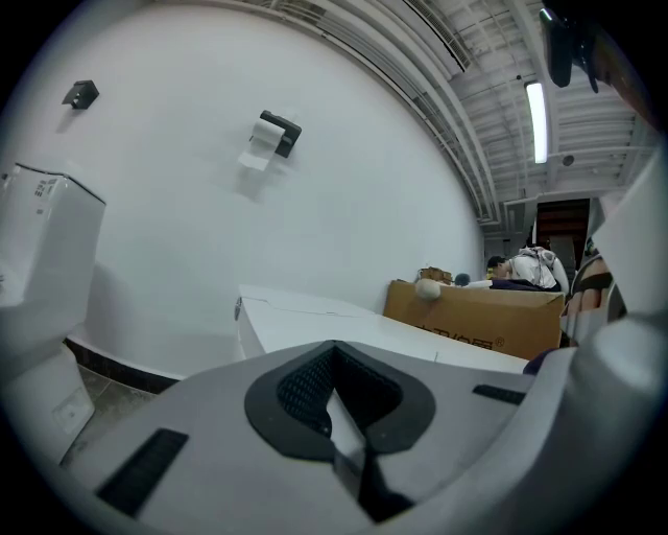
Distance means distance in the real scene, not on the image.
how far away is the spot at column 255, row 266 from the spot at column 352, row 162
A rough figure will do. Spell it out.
Seventy centimetres

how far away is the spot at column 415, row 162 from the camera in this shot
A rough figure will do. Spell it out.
One hundred eleven centimetres

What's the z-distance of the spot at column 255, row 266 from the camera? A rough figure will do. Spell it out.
Fifty-two centimetres

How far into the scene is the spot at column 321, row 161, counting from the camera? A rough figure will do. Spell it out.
Sixty-five centimetres

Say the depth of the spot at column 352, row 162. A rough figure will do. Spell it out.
Seventy-four centimetres

